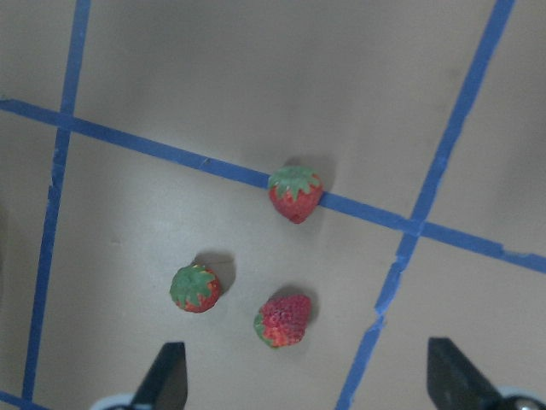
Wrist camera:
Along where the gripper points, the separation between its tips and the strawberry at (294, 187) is 69 mm.
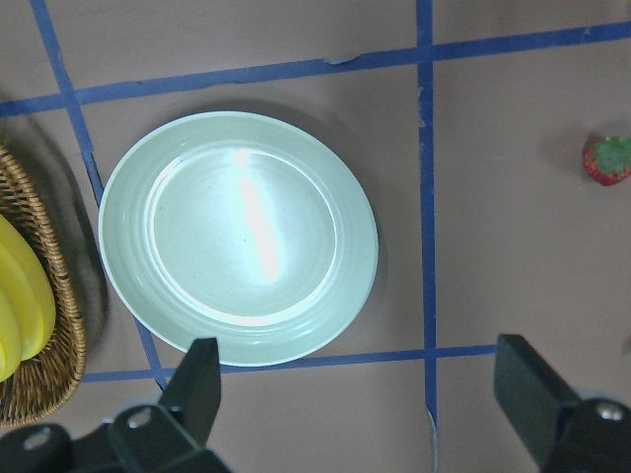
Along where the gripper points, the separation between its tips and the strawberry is 153 mm.
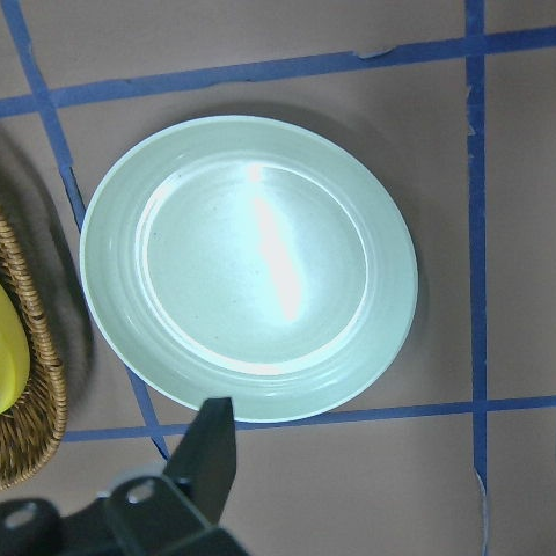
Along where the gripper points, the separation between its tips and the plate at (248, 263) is 177 mm.
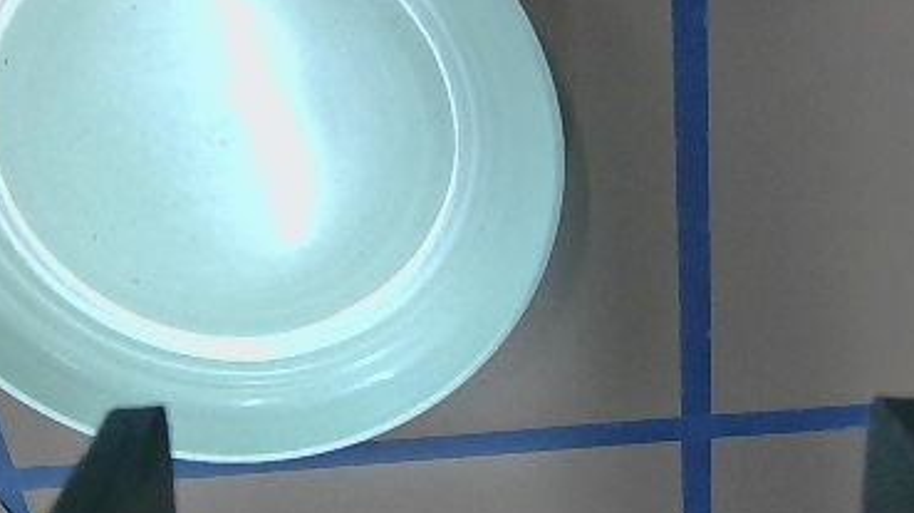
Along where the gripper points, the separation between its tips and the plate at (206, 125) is 179 mm.
